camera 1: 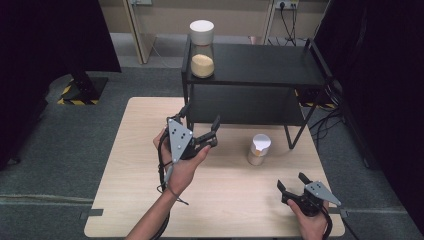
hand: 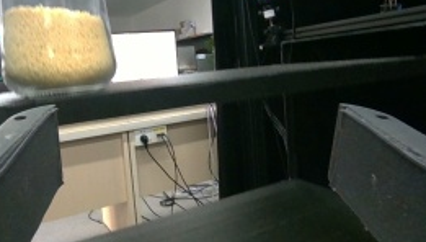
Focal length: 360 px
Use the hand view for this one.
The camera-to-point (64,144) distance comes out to 4.2 feet.
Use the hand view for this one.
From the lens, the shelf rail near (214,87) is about 1.1 feet away.
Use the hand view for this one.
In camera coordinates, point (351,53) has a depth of 3.5 feet.
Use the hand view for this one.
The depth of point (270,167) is 4.4 feet.
